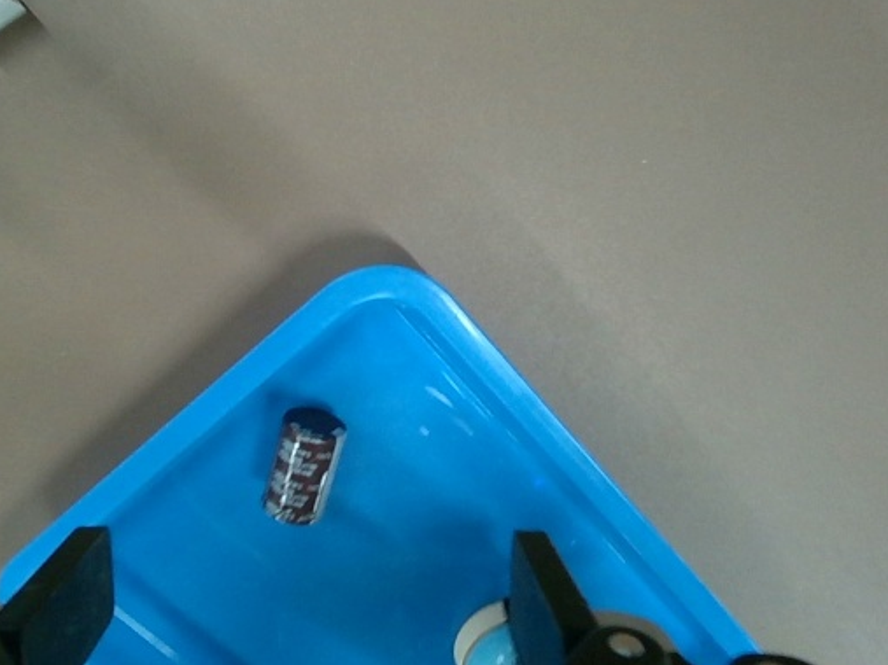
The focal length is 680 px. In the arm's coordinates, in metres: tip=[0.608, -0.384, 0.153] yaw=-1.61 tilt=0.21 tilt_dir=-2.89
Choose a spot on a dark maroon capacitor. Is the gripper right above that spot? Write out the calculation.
Dark maroon capacitor: at (310, 438)
Spot straight below the gripper: (311, 351)
Offset right in the image: about -0.001 m
Offset up in the image: about -0.029 m
Image right, in the arm's axes = (cos(yaw), sin(yaw)) = (cos(-1.61), sin(-1.61)) = (-0.039, -0.999)
Image up, in the arm's axes = (-sin(yaw), cos(yaw)) = (0.999, -0.039)
Move = offset right * image right + offset up * image up = -0.001 * (-0.039, -0.999) + (-0.029) * (0.999, -0.039) = (-0.029, 0.002) m
Goal = tip + move = (0.608, -0.384) + (-0.029, 0.002) = (0.579, -0.382) m
Distance to move = sqrt((-0.029)^2 + 0.002^2) = 0.029 m
Lined up (within 0.02 m)? 0.029 >= 0.02, so no
